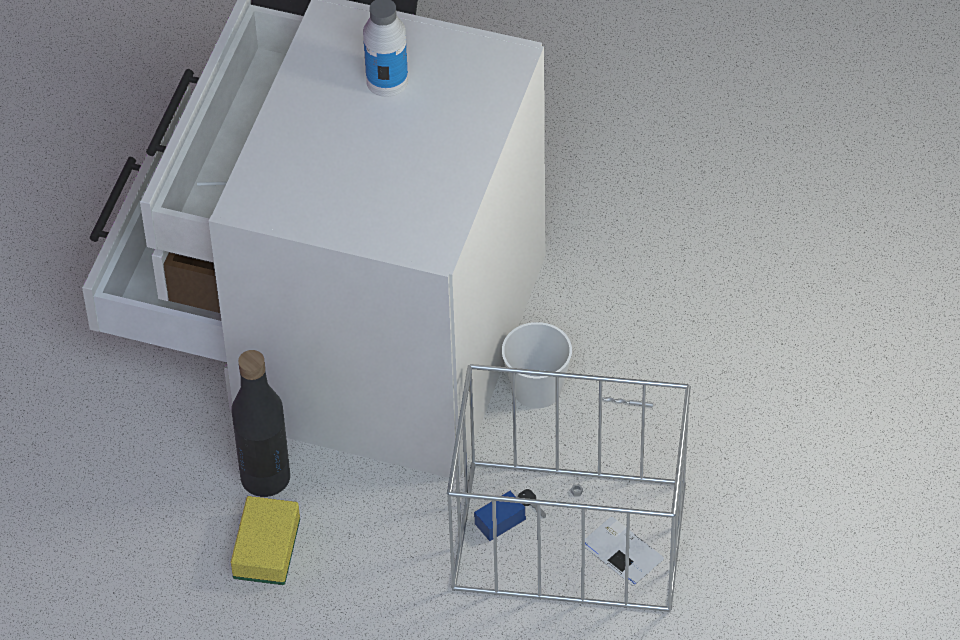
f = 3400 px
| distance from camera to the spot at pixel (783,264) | 424 cm |
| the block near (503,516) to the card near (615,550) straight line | 14 cm |
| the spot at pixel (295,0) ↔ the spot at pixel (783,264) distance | 77 cm |
